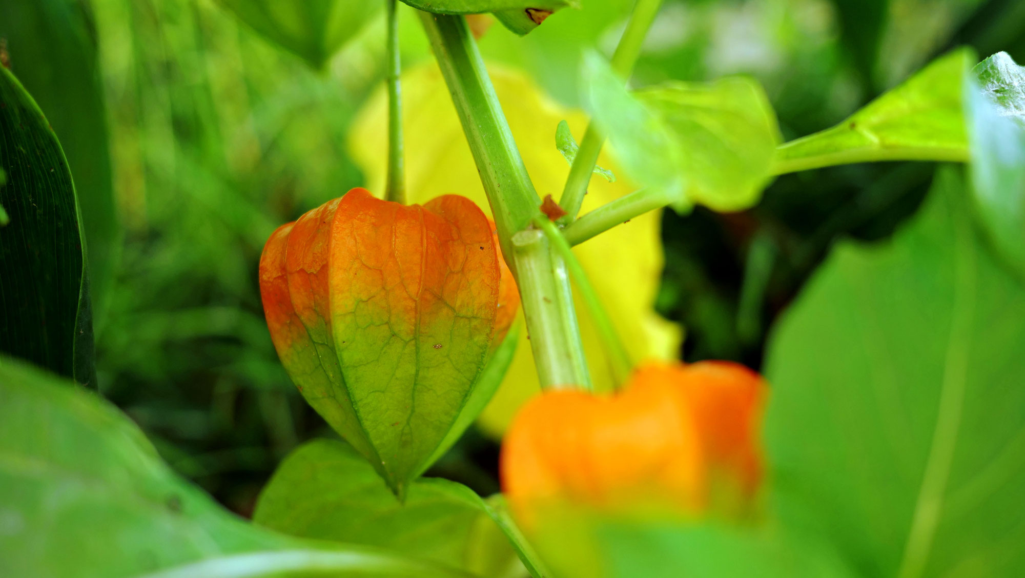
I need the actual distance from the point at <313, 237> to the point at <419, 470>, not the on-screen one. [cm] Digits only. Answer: 5.2
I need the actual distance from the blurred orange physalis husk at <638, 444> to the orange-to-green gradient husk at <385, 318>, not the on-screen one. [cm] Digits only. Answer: 7.1
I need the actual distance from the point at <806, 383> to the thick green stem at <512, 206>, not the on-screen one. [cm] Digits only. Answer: 6.9
